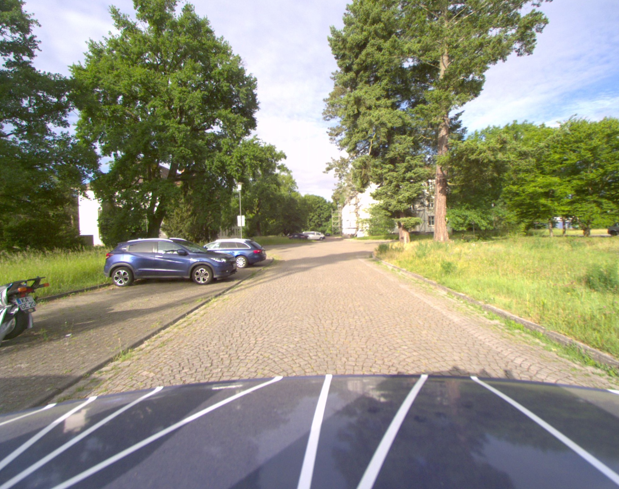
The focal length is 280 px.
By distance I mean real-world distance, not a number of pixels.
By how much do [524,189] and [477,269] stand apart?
23891 millimetres

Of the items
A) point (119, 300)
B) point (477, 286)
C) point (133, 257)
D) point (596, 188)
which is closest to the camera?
point (477, 286)

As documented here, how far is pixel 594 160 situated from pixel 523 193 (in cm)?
645

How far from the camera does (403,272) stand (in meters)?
11.0

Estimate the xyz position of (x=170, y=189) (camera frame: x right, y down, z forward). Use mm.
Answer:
(-12538, -5060, 26662)

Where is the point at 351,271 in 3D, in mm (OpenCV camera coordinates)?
(1851, 1139, 11953)

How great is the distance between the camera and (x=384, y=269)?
503 inches

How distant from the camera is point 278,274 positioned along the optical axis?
41.0ft

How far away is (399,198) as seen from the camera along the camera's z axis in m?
20.0

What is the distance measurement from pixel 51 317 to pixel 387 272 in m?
10.4

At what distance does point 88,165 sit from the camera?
19.2 meters

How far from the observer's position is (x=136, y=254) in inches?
399

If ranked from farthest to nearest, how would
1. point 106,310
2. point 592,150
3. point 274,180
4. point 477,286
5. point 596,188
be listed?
point 274,180
point 596,188
point 592,150
point 106,310
point 477,286

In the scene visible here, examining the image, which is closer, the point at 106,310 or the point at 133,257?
the point at 106,310

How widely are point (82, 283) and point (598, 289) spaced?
1395cm

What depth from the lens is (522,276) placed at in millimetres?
7669

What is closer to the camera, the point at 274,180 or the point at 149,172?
the point at 149,172

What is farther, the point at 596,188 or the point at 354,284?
the point at 596,188

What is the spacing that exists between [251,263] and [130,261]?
18.0ft

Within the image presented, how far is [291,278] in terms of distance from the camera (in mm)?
10717

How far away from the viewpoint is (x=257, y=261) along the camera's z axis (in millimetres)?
14385

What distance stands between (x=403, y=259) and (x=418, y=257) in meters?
1.04

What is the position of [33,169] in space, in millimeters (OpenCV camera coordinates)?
(-20422, -5658, 22521)
